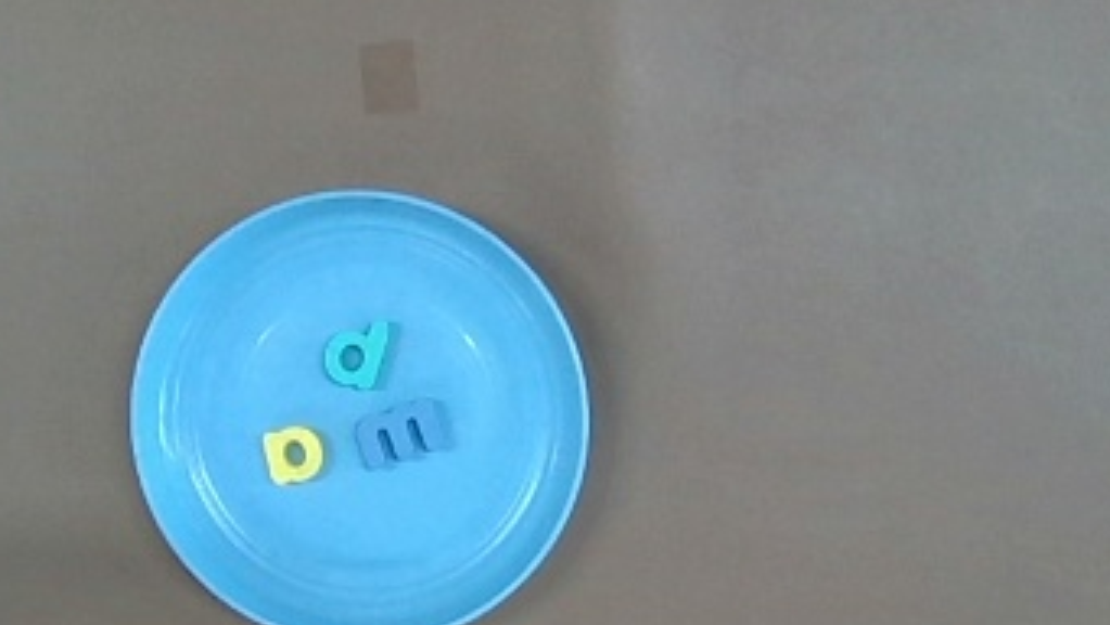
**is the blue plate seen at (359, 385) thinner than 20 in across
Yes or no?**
Yes

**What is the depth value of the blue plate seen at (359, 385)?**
Around 22.0 in

